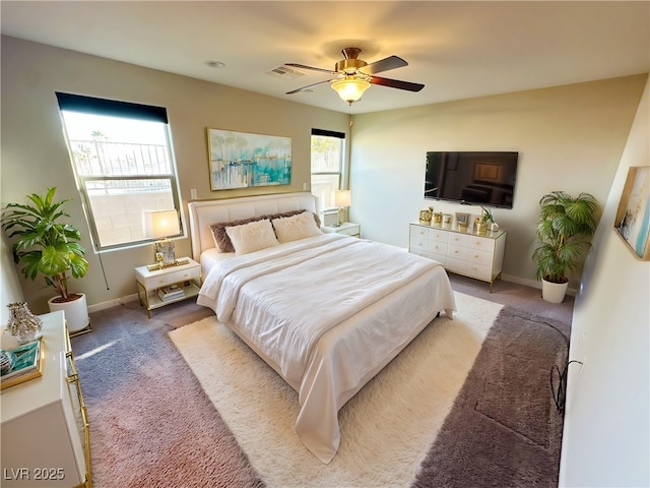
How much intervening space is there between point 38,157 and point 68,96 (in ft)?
2.03

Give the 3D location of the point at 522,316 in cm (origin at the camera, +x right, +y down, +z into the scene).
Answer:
(217, 80, 298)

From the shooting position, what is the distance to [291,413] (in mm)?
1843

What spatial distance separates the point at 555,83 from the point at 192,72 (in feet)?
13.3

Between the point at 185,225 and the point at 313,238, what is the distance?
1634 mm

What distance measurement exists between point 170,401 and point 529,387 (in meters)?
2.64

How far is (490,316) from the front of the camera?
9.82 ft

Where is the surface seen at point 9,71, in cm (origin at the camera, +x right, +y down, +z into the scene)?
(-257, -140, 222)

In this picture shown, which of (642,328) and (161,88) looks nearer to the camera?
(642,328)

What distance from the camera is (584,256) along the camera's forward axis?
3.26 m

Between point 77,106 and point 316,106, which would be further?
point 316,106

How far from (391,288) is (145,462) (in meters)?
1.93

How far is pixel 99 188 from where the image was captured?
2.86 meters

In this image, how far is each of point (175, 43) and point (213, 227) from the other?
183 cm

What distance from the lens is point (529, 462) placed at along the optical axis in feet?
5.05

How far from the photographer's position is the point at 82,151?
272cm

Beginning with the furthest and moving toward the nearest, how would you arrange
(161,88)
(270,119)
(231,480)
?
(270,119) > (161,88) > (231,480)

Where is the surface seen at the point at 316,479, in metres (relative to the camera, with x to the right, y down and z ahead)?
(-0.05, 1.26, 1.46)

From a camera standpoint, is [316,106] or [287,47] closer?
[287,47]

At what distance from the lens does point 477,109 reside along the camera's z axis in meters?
3.76

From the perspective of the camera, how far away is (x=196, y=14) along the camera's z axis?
5.84 ft

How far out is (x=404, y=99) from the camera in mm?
3871

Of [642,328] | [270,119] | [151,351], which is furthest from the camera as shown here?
[270,119]
